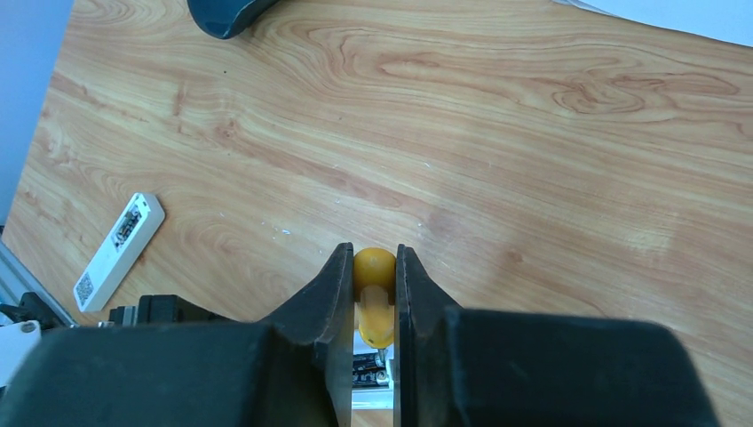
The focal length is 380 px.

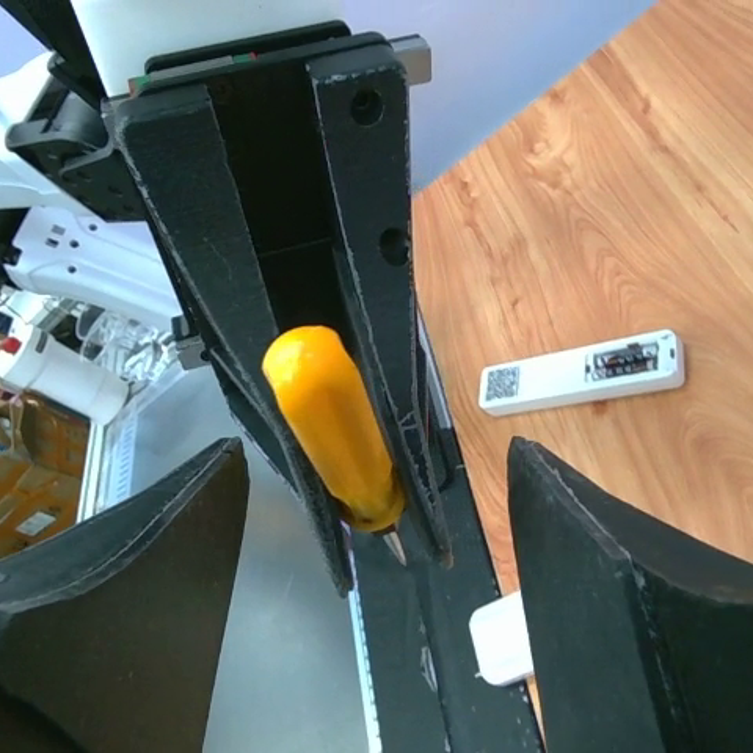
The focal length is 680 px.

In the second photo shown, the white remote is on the right.
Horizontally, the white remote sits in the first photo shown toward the left.
